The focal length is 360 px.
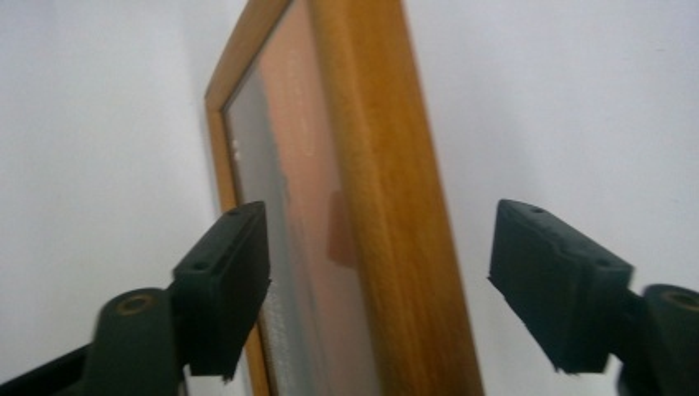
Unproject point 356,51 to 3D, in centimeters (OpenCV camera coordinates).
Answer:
(0.2, -3.1, 7.5)

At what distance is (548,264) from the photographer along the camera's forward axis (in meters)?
0.074

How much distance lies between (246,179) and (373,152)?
3.49 inches

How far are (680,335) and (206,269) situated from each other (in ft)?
0.255

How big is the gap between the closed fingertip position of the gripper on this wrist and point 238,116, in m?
0.077

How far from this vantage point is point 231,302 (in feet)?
0.229

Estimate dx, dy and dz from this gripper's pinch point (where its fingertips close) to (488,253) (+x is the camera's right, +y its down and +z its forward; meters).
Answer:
(0.068, 0.024, 0.083)

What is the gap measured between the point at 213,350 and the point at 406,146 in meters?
0.055

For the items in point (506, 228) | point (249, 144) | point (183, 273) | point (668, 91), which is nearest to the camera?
point (183, 273)

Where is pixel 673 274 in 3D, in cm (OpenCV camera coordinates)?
(19.1, 4.5, 21.0)

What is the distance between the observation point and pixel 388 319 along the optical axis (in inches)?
2.97

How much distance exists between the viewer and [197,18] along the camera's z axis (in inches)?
7.27

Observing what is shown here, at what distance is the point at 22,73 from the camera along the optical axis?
17.2 cm

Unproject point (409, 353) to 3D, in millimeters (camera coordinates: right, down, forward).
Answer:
(13, 32, 74)

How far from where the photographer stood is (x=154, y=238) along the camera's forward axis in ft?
0.576

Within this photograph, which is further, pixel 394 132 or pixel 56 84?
pixel 56 84

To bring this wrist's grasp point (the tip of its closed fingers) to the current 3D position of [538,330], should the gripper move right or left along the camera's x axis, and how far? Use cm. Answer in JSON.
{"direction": "right", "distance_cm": 3.3}

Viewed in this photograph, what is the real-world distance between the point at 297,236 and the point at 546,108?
17.6cm

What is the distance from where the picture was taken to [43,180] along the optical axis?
171mm

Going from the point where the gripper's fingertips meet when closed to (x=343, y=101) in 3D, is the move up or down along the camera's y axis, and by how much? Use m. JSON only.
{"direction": "up", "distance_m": 0.027}

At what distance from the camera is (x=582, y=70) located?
0.211m

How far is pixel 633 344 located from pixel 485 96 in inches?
6.48

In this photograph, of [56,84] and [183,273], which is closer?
[183,273]

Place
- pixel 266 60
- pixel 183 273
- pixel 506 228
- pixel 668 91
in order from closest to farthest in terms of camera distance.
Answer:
pixel 183 273 → pixel 506 228 → pixel 266 60 → pixel 668 91

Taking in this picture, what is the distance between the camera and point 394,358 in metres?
0.075

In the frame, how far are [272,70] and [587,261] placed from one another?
0.097 m

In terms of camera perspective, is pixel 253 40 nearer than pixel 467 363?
No
